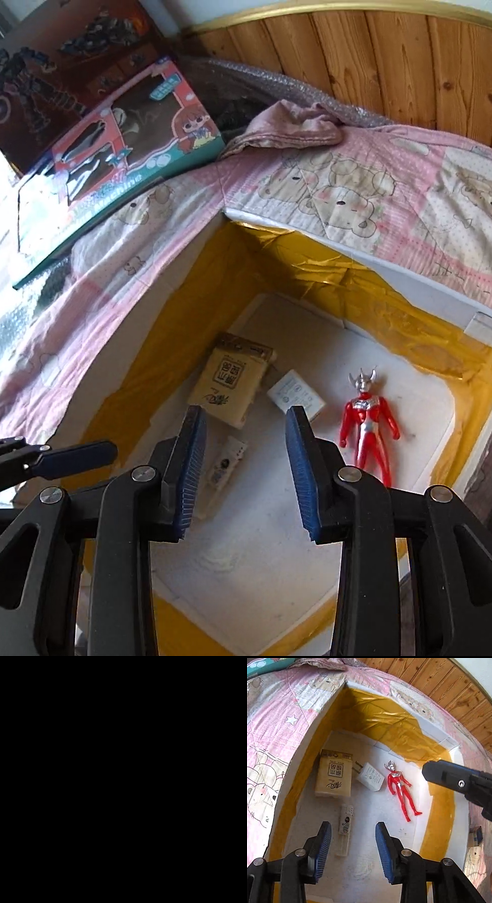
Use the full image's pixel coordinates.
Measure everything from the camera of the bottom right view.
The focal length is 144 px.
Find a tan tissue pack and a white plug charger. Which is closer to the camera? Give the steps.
Tan tissue pack: pixel (334, 777), depth ≈ 21.6 cm
White plug charger: pixel (368, 776), depth ≈ 23.9 cm
Comparison: 21.6 < 23.9
Closer to the camera: tan tissue pack
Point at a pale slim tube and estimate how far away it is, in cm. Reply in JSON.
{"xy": [345, 831], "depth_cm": 22.0}
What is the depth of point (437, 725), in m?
0.405
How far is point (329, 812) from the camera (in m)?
0.223
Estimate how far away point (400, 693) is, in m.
0.402
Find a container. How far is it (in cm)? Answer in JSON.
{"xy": [438, 824], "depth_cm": 20.7}
